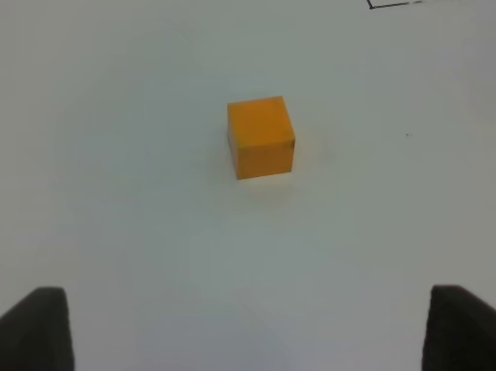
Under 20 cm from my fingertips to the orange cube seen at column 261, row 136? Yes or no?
No.
